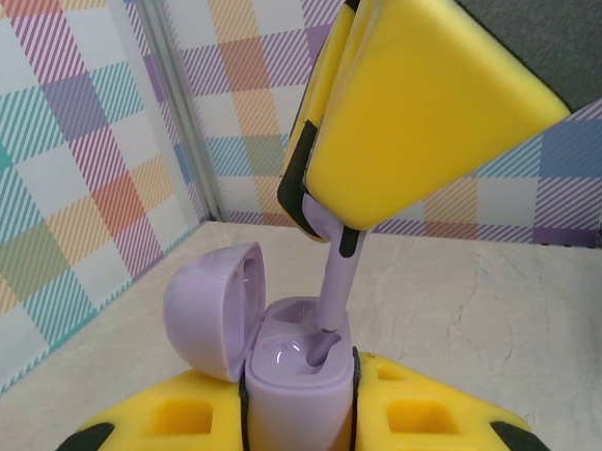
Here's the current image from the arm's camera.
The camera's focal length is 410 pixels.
sensor-to-spot at pixel 277,257 distance: 706 mm.
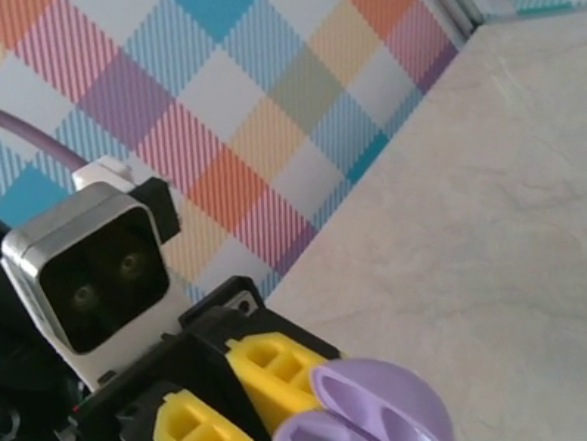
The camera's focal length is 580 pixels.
sensor-to-spot at pixel 429,28 distance: 894 mm.
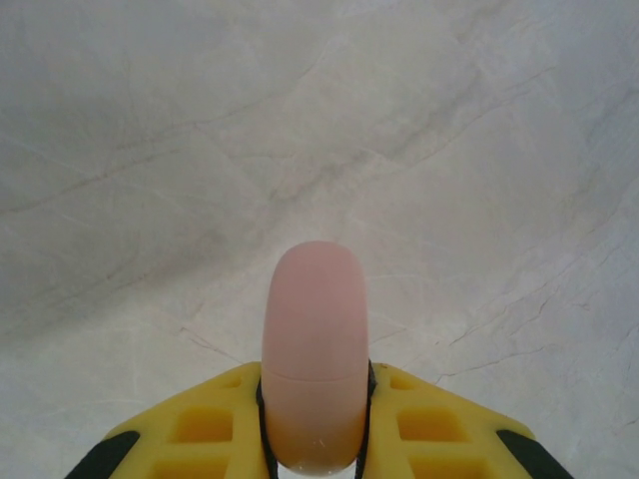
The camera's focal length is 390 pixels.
sensor-to-spot at pixel 35,195 distance: 123 mm.
